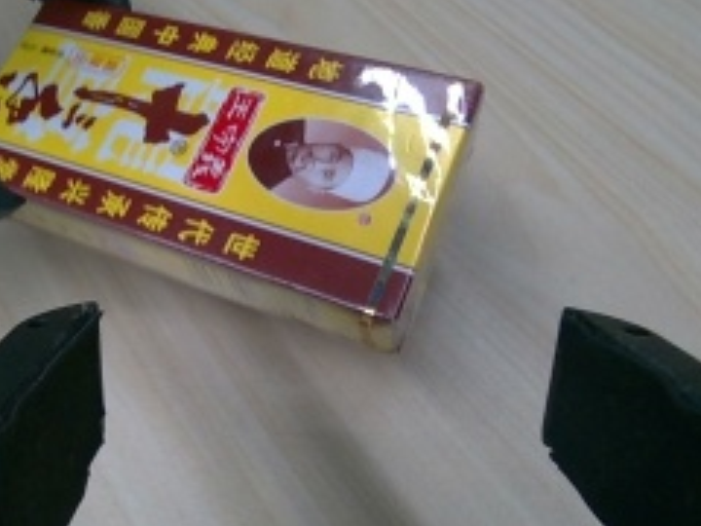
In camera coordinates, the surface at x=357, y=518 has a depth of 15.6 centimetres.
The 3D distance between the surface at x=357, y=518 and the surface at x=553, y=109 comes to 14.1 centimetres.
By my estimate, the surface at x=553, y=109 is 21.5 centimetres from the camera.
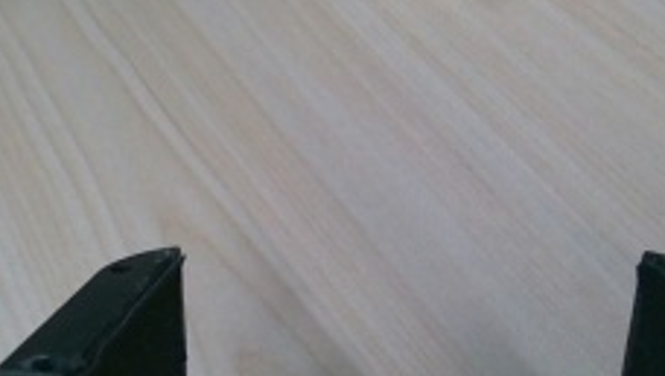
In camera coordinates, the surface at x=228, y=62 has a depth of 18.2 centimetres.
The 3D distance between the surface at x=401, y=51 and the surface at x=622, y=371 comes to 10.0 centimetres.
By my estimate, the surface at x=141, y=354 is 7.7 centimetres from the camera.
